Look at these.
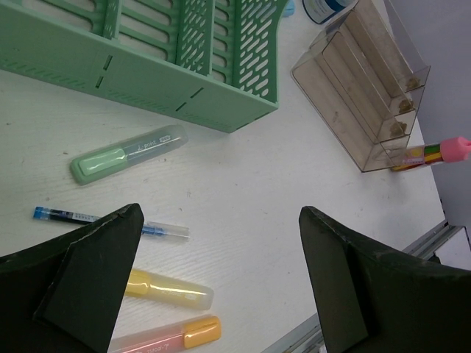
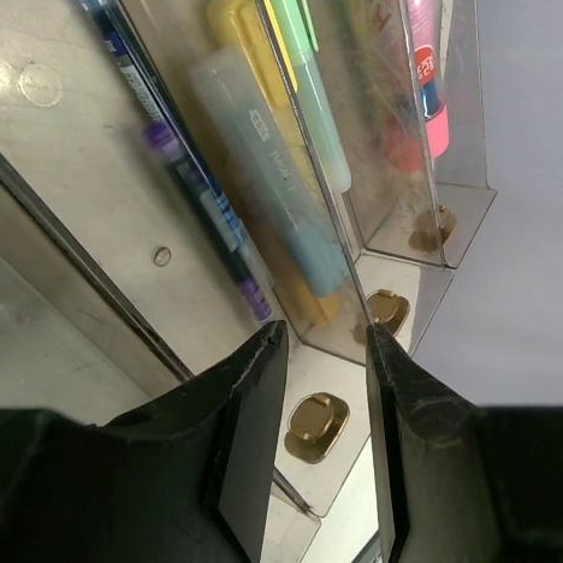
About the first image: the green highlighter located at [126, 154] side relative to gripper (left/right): Left.
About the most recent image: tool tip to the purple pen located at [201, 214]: 0.082 meters.
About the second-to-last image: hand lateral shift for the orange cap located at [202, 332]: 0.022 meters left.
